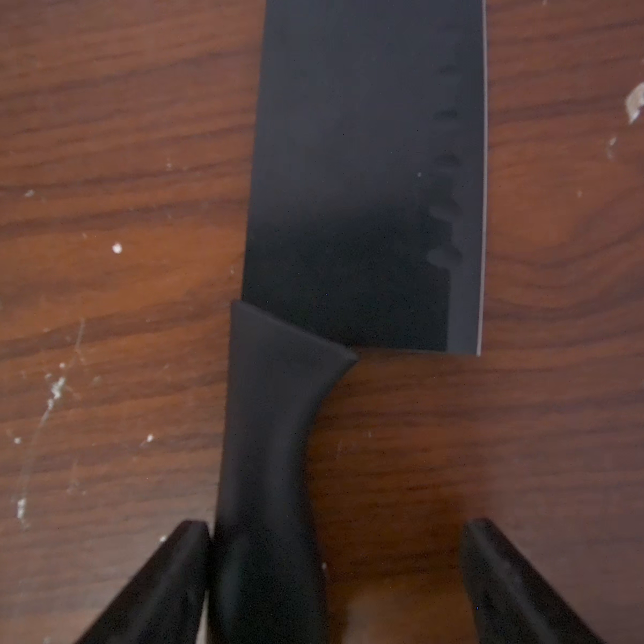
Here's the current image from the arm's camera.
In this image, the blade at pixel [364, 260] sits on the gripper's right.
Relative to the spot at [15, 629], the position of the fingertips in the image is higher.
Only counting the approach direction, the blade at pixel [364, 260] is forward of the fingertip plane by 4.0 cm.
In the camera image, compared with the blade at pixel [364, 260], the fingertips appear lower.
